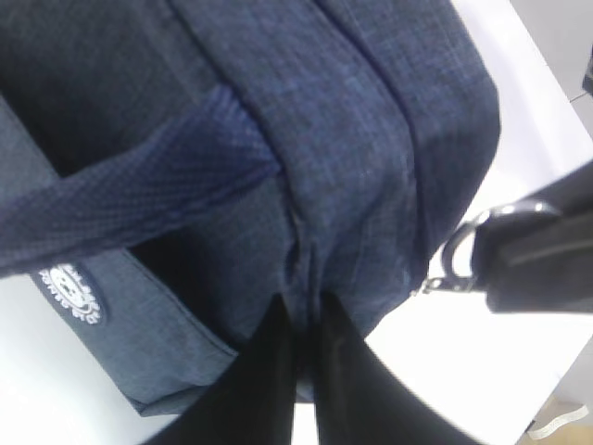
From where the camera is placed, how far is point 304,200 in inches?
3.55

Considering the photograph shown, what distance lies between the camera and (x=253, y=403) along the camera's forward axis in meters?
0.07

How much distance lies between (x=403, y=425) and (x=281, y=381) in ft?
0.08

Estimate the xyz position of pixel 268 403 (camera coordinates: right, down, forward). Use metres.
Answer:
(-0.004, 0.031, 0.072)

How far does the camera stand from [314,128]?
0.09m

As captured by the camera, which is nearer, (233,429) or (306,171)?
(233,429)

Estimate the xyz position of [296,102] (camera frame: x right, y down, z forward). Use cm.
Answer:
(0.0, -2.1, 9.1)

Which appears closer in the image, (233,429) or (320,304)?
(233,429)

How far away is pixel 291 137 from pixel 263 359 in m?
0.04

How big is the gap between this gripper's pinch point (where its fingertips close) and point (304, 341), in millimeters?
20

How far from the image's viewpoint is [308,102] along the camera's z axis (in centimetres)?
9.1

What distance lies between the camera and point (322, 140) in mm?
90

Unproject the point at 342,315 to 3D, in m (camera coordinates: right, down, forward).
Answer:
(0.010, 0.024, 0.101)

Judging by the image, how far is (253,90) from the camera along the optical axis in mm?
89

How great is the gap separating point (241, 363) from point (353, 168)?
0.04 m

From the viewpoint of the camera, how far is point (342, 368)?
0.08 meters

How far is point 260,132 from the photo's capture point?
3.52 inches

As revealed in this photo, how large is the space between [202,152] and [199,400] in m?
0.04

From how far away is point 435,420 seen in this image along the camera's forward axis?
6.6cm

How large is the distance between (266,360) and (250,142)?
0.135 ft

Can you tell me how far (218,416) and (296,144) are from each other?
50 millimetres

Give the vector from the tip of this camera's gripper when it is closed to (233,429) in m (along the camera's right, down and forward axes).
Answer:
(-0.011, -0.004, -0.056)
